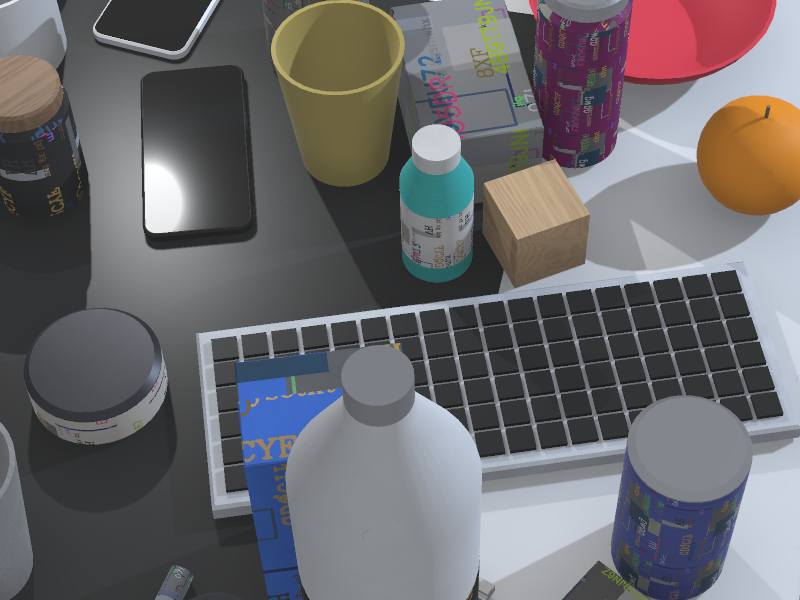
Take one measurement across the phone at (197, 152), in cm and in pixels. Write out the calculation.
True span: about 7.3 cm
Opposite edges: (142, 156), (248, 149)
Span in pixels = sqrt((248 - 142)^2 + (156 - 149)^2) = 106 px
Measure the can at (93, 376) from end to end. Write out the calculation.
True span: about 8.4 cm
Opposite edges: (30, 398), (162, 354)
Span in pixels = sqrt((162 - 30)^2 + (398 - 354)^2) = 139 px
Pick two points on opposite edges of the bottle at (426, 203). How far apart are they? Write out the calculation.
True span: about 4.6 cm
Opposite edges: (400, 203), (473, 203)
Span in pixels = 473 - 400 = 73 px
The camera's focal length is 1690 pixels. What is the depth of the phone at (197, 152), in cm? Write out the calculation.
Distance = focal length * true span / span in pixels = 1690 * 7.3 / 106 = 116.4 cm
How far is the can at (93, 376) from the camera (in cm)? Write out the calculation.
Distance = focal length * true span / span in pixels = 1690 * 8.4 / 139 = 102.1 cm
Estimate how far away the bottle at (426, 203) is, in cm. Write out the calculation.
Distance = focal length * true span / span in pixels = 1690 * 4.6 / 73 = 106.5 cm
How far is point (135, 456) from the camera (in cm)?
103.8
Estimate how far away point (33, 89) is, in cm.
108.6
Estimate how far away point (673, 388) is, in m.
1.039
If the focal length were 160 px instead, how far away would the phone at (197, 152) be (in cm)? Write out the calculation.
Distance = focal length * true span / span in pixels = 160 * 7.3 / 106 = 11.0 cm
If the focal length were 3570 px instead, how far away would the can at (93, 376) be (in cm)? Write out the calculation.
Distance = focal length * true span / span in pixels = 3570 * 8.4 / 139 = 215.7 cm
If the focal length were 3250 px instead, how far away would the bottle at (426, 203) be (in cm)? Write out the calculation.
Distance = focal length * true span / span in pixels = 3250 * 4.6 / 73 = 204.8 cm
